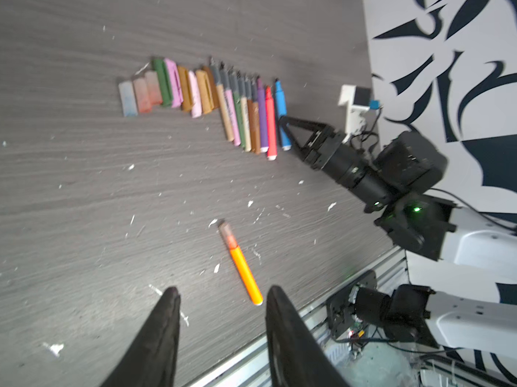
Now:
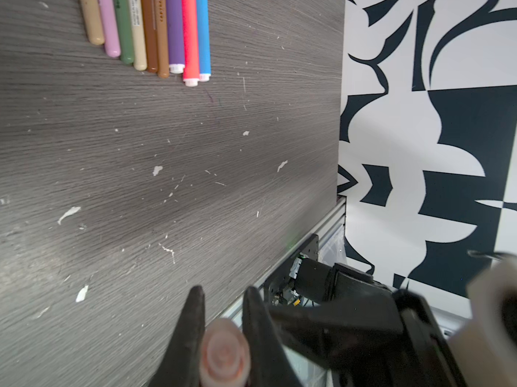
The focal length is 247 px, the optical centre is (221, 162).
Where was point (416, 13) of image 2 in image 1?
[435, 82]
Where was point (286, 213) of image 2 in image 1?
[340, 245]
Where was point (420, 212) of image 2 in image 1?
hidden
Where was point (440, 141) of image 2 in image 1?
[484, 184]
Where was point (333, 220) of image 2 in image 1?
[392, 261]
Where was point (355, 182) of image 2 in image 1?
hidden
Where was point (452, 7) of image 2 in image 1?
[465, 76]
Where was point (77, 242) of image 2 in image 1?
[215, 238]
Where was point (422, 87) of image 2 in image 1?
[455, 139]
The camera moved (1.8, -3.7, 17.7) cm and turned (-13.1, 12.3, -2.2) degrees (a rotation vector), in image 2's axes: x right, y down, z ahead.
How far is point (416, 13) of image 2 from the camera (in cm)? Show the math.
In image 1: (435, 82)
Lens distortion: small, but non-square pixels can throw off triangulation
Depth ~ 52.2 cm
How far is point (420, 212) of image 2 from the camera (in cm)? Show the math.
In image 1: hidden, so can't triangulate
Depth ~ 57.6 cm
